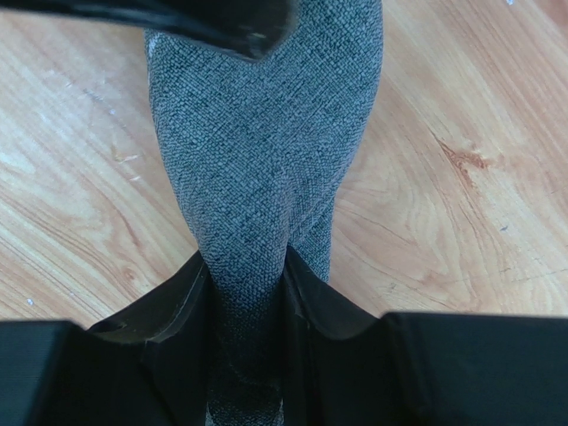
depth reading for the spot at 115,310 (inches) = 5.9
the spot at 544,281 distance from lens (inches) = 7.4
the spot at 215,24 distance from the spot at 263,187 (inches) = 1.9
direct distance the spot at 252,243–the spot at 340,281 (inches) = 2.8
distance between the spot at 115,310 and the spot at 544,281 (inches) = 7.6
